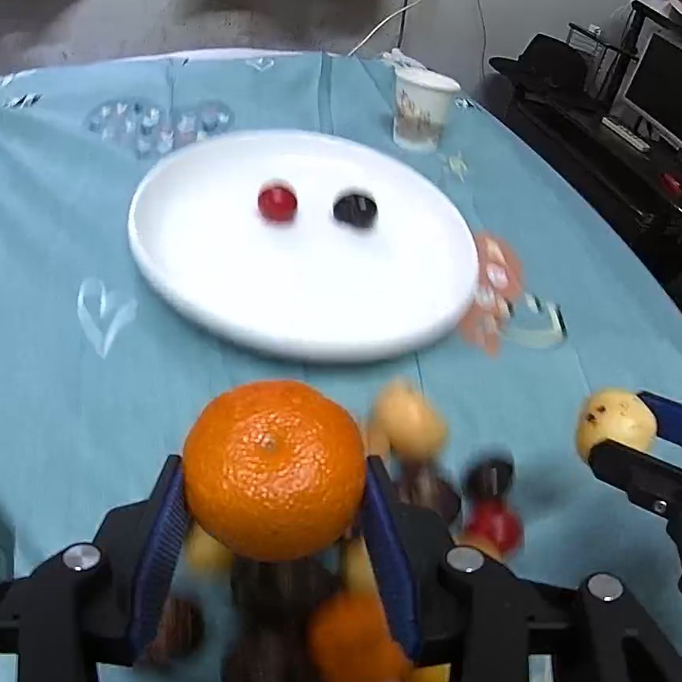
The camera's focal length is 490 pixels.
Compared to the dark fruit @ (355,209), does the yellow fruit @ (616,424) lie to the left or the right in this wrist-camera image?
right
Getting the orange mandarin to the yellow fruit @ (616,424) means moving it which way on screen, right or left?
right
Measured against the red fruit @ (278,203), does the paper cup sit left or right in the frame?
right
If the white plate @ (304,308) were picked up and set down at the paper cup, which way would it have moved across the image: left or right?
right
